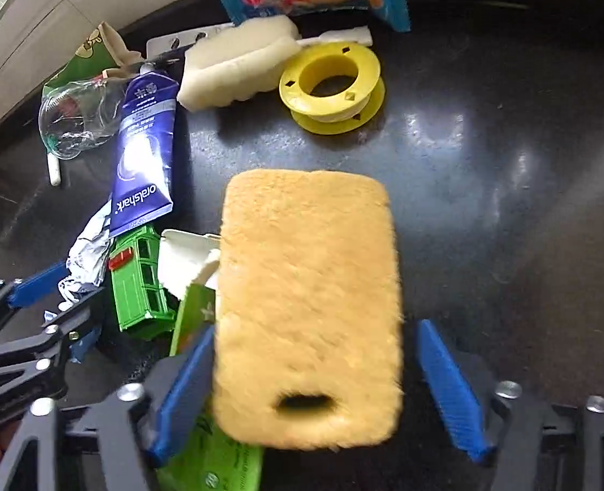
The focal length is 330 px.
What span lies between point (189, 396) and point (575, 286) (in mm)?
157

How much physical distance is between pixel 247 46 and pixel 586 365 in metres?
0.247

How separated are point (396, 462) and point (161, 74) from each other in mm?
293

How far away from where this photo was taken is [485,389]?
0.070 meters

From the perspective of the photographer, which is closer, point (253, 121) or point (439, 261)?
point (439, 261)

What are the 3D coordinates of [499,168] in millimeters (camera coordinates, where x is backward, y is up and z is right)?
(-136, 37, 95)

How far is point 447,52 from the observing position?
0.162 meters

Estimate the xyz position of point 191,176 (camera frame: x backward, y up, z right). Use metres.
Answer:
(-0.198, 0.043, -0.070)

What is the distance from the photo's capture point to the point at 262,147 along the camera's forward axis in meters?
0.185

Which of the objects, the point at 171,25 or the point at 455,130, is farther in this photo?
the point at 171,25

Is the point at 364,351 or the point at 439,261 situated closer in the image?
the point at 364,351

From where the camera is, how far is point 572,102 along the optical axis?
12.8 centimetres

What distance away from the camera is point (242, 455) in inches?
4.38

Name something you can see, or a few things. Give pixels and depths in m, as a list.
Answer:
- torn green carton (215, 470): 0.111 m
- yellow sponge (307, 303): 0.105 m

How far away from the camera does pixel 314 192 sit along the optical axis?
0.123 metres

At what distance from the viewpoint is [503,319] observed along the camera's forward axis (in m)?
0.119

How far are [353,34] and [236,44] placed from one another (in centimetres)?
7.1

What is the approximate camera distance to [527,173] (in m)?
0.130
